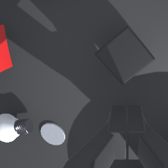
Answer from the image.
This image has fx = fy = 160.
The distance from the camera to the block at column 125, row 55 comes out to 3.1 inches.
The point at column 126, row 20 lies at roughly 3.6 inches from the camera.
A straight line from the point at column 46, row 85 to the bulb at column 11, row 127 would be 1.7 inches long.
